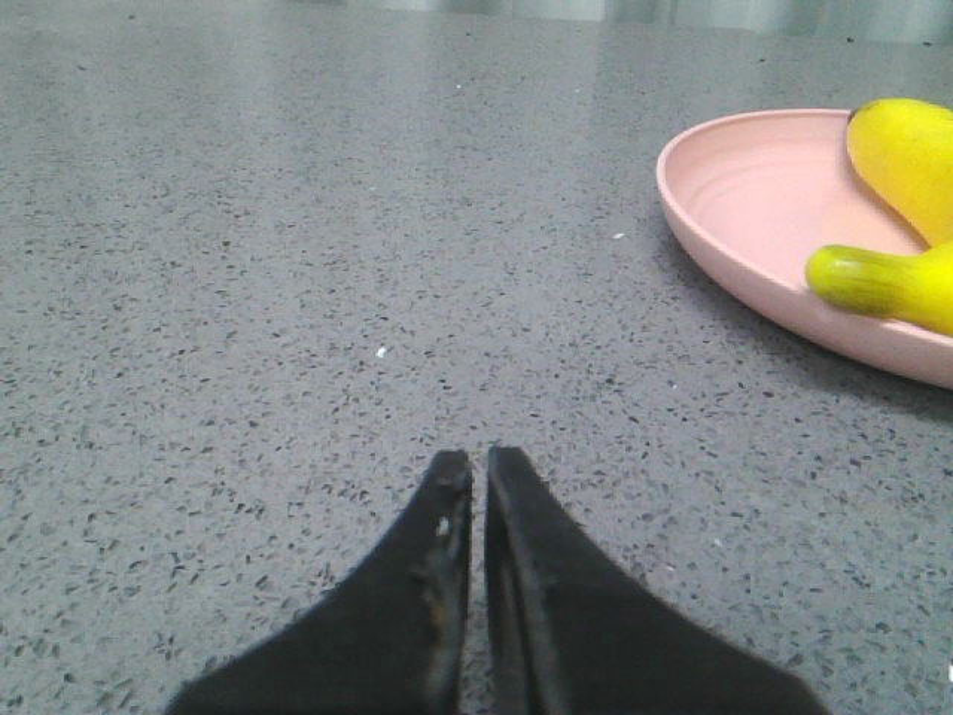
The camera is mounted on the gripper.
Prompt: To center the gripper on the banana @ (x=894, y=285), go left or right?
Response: I'd say right.

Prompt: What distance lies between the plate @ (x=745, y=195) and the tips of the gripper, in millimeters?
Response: The plate @ (x=745, y=195) is 242 mm away.

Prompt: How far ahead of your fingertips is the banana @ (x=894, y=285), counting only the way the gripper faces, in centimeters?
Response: Around 8.3 cm to go.

